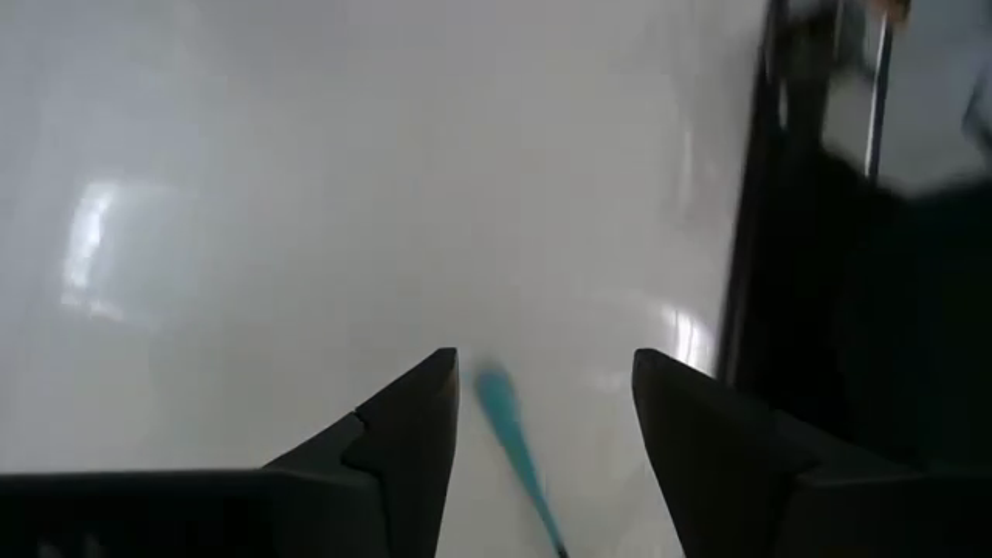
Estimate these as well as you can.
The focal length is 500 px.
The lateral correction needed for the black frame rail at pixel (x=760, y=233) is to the right.
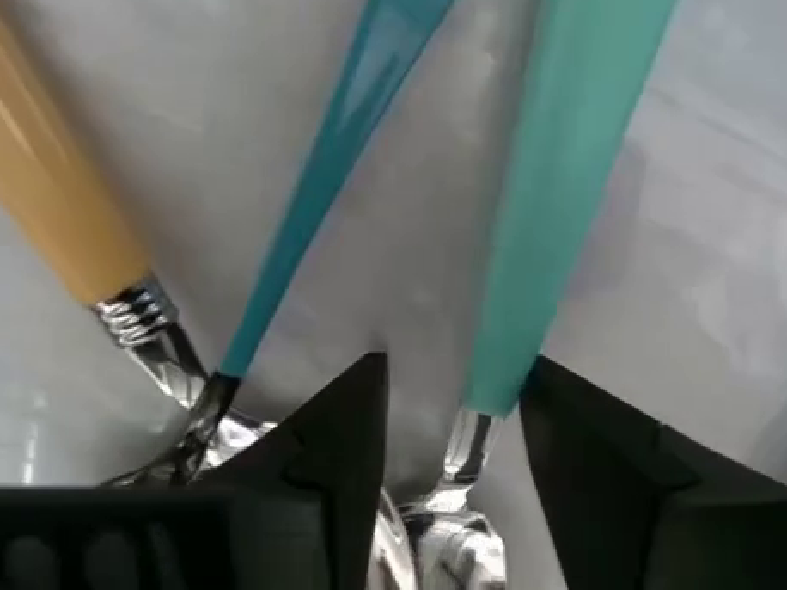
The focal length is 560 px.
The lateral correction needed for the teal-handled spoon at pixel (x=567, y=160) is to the right.
